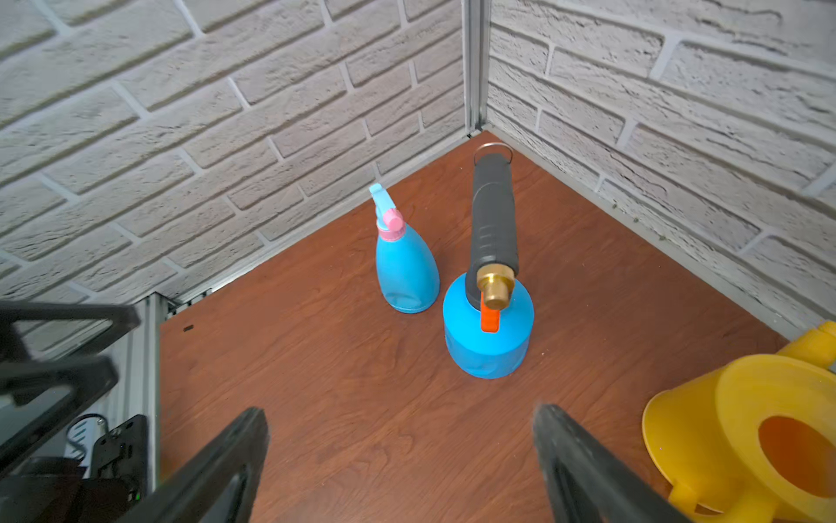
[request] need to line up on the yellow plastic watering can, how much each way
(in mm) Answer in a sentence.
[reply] Jog 230mm to the right and 101mm down.
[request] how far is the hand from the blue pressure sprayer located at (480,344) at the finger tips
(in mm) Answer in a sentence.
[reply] That's about 205mm.
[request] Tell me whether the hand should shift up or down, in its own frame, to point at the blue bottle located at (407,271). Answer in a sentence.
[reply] Move down.
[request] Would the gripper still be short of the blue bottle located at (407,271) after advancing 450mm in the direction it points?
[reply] No.
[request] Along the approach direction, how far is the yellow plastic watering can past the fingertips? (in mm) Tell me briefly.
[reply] 69mm from the fingertips.
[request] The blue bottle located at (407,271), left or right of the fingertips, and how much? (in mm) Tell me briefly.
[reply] Estimate: 2mm to the right.
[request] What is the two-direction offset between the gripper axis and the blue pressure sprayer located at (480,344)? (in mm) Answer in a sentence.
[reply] Go 73mm to the right and 110mm down.
